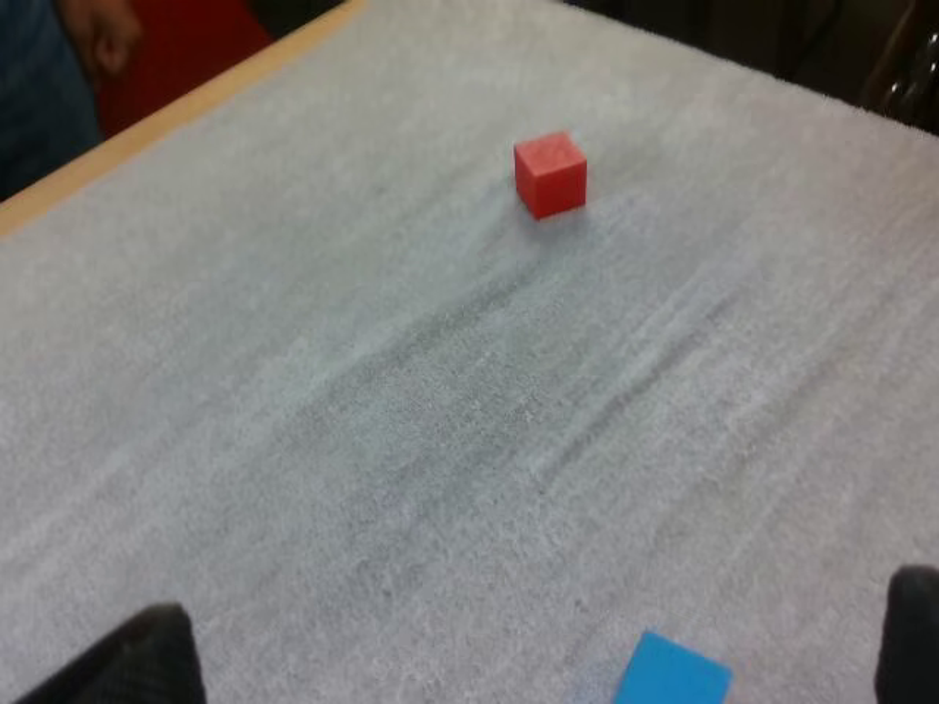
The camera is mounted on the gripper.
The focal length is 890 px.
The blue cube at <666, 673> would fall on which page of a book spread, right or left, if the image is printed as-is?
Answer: Right.
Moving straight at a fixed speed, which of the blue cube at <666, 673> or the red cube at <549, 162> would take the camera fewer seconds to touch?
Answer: The blue cube.
